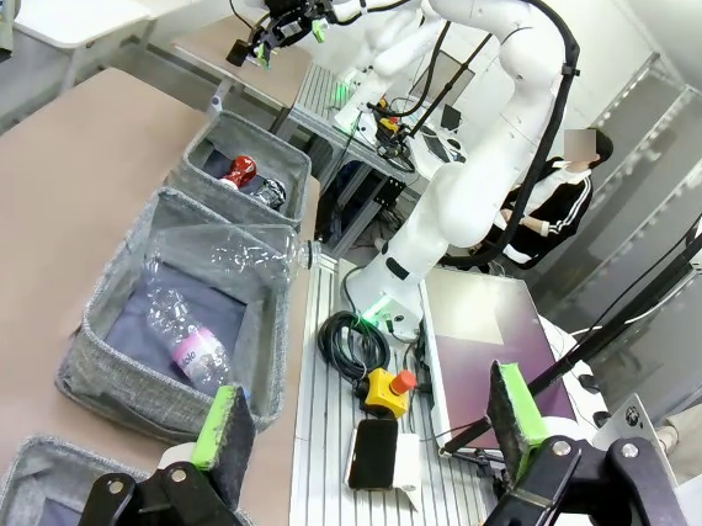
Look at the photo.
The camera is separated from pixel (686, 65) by 2.16 m.
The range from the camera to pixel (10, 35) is 0.72 m.
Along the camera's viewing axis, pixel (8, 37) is 0.72 m out.
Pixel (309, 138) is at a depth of 2.11 m.
